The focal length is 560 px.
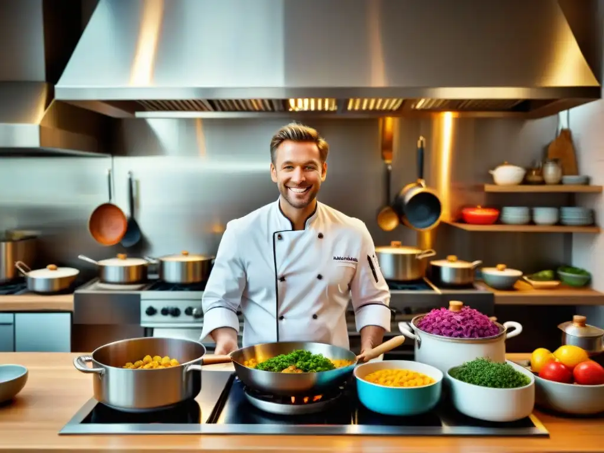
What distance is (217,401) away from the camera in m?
1.66

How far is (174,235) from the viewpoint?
3.95m

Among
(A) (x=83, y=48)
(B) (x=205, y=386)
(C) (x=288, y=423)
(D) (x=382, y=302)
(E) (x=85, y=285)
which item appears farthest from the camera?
(E) (x=85, y=285)

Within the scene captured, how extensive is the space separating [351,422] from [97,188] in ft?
9.74

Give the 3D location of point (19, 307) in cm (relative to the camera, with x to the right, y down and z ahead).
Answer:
(-161, 46, 321)

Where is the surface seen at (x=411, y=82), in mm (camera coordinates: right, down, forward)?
(554, -730, 2852)

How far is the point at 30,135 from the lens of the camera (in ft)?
9.95

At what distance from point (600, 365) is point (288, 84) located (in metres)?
1.91

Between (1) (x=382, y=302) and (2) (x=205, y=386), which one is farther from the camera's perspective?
(1) (x=382, y=302)

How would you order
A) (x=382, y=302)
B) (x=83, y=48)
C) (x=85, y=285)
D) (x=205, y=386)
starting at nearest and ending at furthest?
(x=205, y=386), (x=382, y=302), (x=83, y=48), (x=85, y=285)

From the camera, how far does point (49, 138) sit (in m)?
3.09

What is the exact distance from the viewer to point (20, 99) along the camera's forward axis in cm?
324

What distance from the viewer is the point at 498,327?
1.73m

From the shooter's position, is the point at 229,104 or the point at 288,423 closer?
the point at 288,423

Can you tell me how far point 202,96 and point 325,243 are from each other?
1.06 metres

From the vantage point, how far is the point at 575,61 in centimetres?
284

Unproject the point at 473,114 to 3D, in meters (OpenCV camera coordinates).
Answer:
(1.11, -0.73, 3.65)

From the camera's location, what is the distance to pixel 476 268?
3932 mm

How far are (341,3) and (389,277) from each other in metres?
1.61

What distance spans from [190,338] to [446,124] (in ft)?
7.33

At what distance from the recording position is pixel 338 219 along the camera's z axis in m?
2.50

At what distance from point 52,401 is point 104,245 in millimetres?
2298
